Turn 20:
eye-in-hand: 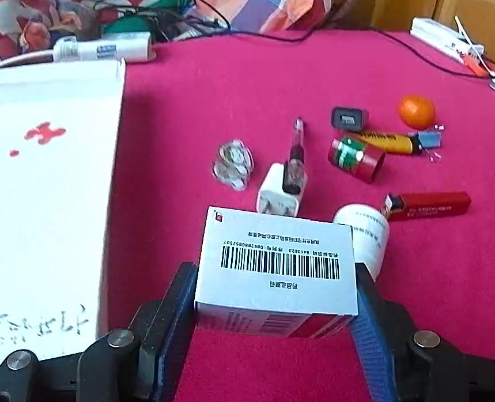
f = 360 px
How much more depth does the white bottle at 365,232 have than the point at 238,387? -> About 3.2 cm.
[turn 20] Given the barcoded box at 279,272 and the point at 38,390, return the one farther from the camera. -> The barcoded box at 279,272.
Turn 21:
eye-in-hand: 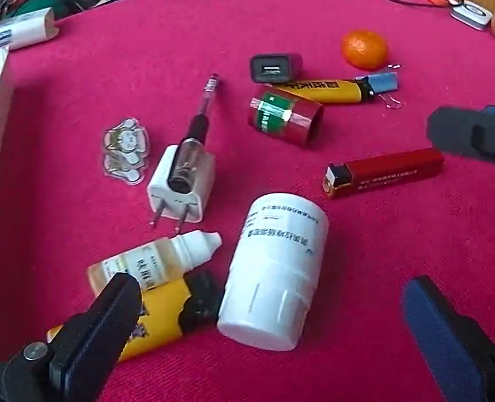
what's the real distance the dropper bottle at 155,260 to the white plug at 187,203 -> About 3.4 cm.
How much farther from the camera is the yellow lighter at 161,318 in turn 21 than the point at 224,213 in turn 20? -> 2.8 cm.
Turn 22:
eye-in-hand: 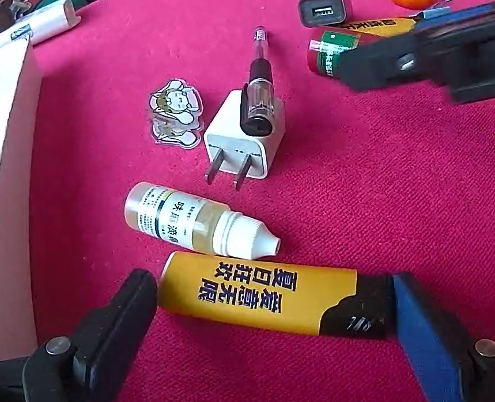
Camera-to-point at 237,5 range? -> About 26.5 cm.
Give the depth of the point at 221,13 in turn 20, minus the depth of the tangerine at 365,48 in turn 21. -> 32.1 cm.
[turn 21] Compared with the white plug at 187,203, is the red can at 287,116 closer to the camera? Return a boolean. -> False
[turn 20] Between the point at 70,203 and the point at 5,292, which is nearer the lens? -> The point at 5,292.
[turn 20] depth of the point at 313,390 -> About 15.7 cm.
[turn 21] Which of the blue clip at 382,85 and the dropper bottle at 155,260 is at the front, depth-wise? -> The dropper bottle.
